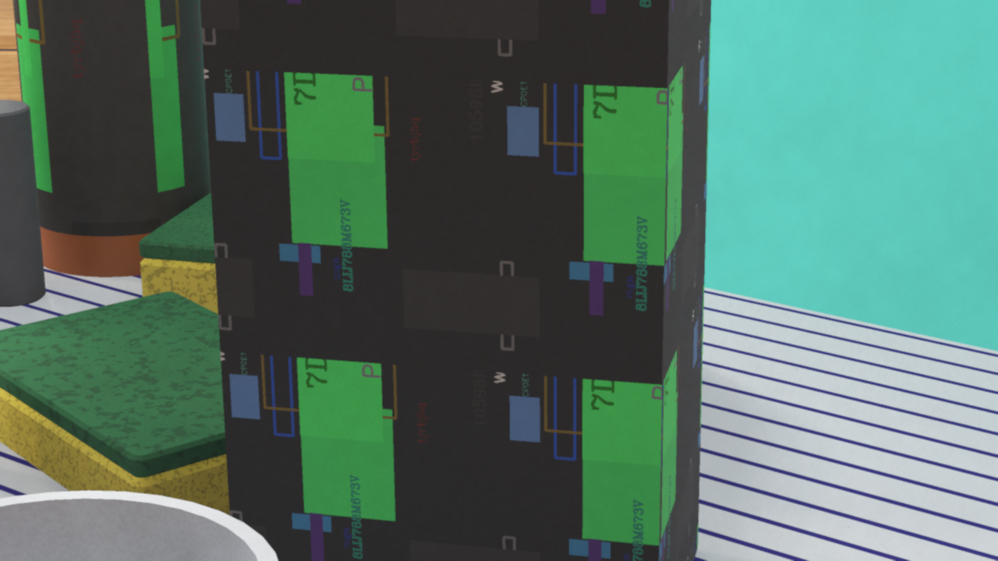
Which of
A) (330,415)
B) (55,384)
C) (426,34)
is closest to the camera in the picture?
(426,34)

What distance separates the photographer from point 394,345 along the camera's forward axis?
16.29 inches

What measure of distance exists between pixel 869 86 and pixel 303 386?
1.702ft

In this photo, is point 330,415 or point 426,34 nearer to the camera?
point 426,34

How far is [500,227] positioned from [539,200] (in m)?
0.010

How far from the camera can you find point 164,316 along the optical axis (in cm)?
58.1

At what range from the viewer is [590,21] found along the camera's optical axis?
15.06 inches

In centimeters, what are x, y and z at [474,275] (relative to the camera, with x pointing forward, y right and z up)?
(40.5, -0.5, 0.1)

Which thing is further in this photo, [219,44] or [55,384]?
[55,384]

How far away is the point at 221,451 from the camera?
19.55 inches

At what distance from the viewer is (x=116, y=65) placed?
67.1cm

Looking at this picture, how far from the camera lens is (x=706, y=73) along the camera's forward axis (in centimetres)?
44.1

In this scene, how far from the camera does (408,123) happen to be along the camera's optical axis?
39.8 cm

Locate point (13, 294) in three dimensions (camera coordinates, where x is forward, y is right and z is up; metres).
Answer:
(0.663, -0.163, -0.005)

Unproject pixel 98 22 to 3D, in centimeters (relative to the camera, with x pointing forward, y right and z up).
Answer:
(66.6, -13.5, 8.7)

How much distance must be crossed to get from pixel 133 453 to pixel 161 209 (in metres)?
0.220

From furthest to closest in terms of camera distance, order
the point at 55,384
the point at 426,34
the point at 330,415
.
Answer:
the point at 55,384 > the point at 330,415 > the point at 426,34

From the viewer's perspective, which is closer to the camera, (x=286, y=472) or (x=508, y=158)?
(x=508, y=158)

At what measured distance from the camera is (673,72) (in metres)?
0.390

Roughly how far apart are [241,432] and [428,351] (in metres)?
0.048

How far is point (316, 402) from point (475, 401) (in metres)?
0.035

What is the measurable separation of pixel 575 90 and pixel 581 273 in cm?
3.8

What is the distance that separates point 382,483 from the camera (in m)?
0.425
